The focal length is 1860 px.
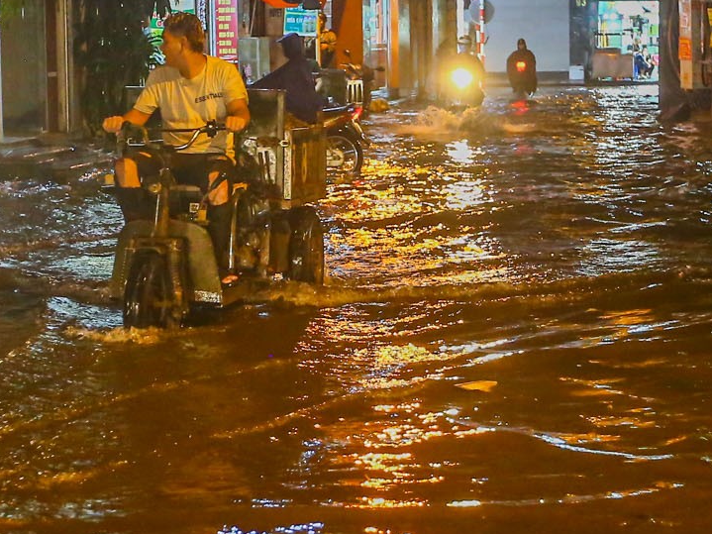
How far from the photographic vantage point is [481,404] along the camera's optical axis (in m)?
9.01

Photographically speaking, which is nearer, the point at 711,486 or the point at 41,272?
the point at 711,486

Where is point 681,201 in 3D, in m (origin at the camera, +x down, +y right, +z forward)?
(-0.71, 3.51, 19.90)

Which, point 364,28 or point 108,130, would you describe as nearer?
point 108,130

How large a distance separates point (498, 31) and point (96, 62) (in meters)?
46.3

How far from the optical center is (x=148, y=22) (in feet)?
96.6

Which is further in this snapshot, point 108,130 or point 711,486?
point 108,130

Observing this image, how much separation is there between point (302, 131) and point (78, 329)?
2.46 meters

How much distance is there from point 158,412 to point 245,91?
3450 millimetres

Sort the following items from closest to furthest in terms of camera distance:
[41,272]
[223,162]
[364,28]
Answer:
[223,162] → [41,272] → [364,28]

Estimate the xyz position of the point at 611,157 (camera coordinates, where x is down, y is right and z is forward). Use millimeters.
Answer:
(-1614, 3748, 27193)

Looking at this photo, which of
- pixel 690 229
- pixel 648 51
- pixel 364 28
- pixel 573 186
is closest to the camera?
pixel 690 229

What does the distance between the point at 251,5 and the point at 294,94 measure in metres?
18.0

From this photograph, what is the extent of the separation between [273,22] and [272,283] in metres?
25.3

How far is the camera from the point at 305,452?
8004 millimetres

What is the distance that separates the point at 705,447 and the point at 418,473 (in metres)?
1.29

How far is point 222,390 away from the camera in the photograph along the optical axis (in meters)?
9.39

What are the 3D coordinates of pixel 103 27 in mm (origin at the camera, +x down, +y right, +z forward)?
(-3639, -3832, 29025)

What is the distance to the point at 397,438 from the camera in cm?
826

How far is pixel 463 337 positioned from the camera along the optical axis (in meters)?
11.1

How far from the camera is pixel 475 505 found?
698 centimetres

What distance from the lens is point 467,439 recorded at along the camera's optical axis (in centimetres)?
820

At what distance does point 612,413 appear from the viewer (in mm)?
8673
